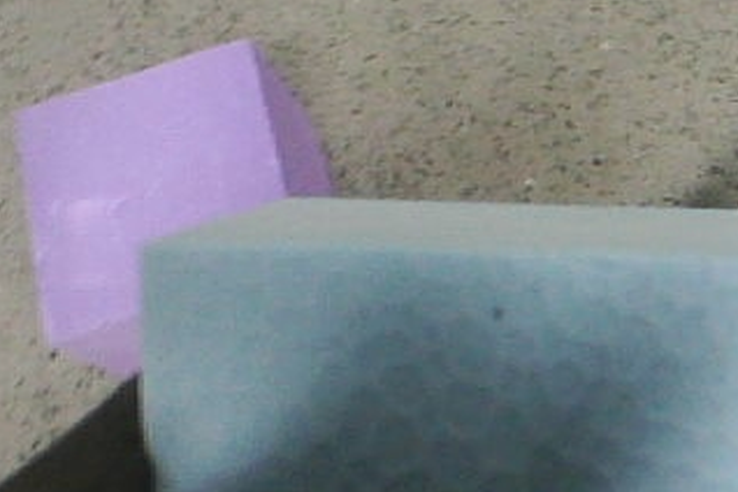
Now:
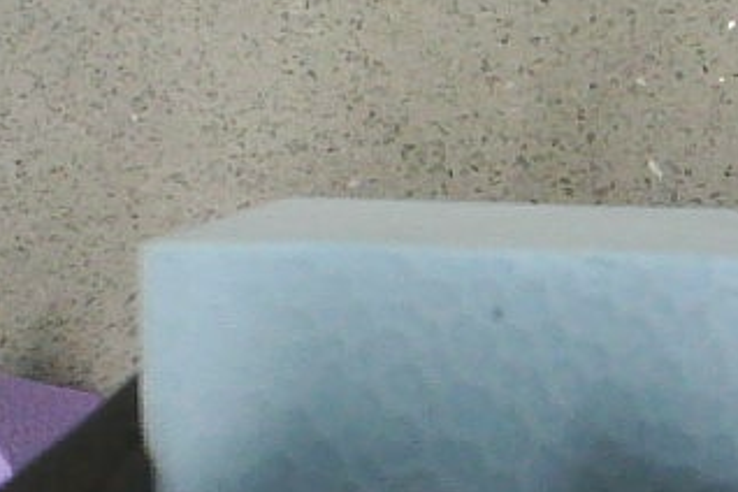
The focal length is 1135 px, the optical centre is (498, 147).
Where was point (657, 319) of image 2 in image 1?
moved
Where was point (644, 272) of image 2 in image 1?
moved
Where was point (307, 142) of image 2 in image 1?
out of view
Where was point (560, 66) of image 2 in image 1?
out of view
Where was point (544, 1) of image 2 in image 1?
out of view
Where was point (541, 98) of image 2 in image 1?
out of view
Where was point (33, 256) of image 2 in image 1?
out of view
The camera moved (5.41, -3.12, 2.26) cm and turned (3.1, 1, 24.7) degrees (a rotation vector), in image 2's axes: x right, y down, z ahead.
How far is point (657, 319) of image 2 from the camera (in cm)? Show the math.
In image 1: it moved, so can't triangulate
Depth by eye ≈ 8.9 cm
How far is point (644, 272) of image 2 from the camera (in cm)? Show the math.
In image 1: it moved, so can't triangulate
Depth by eye ≈ 8.8 cm
